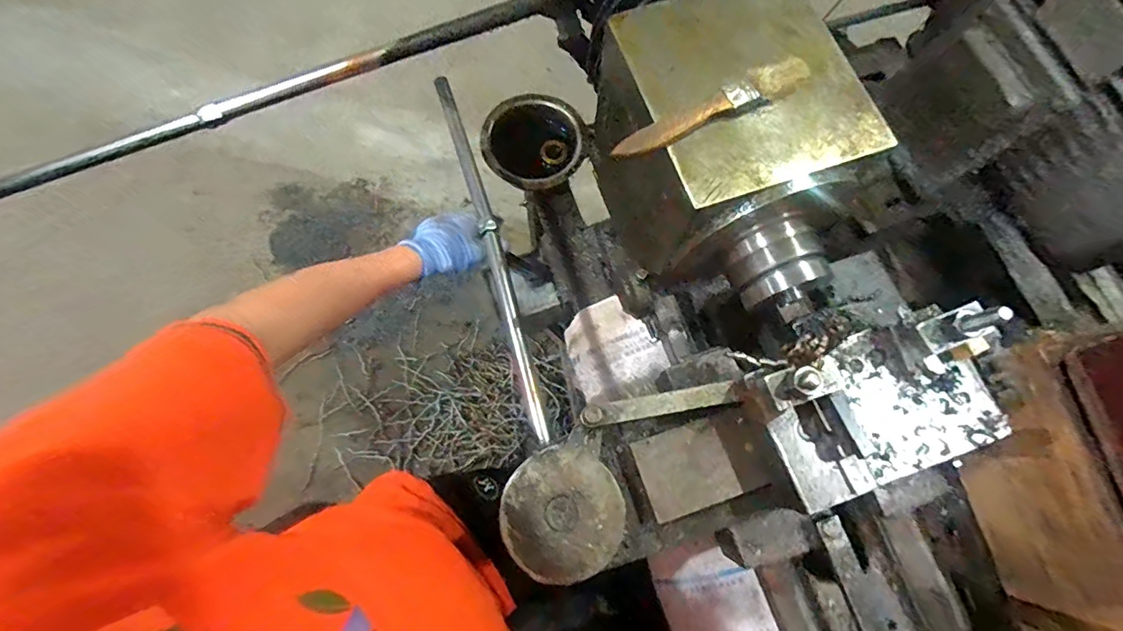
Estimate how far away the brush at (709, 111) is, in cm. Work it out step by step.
Opposite edges: (611, 151), (808, 67)
Physical size across the view ~ 14.9 cm
Size in pixels = sqrt((808 - 611)**2 + (151 - 67)**2) = 214 px
Focal length ~ 490 px
Depth = focal length * physical size / size in pixels = 490 * 14.9 / 214 = 34.1 cm
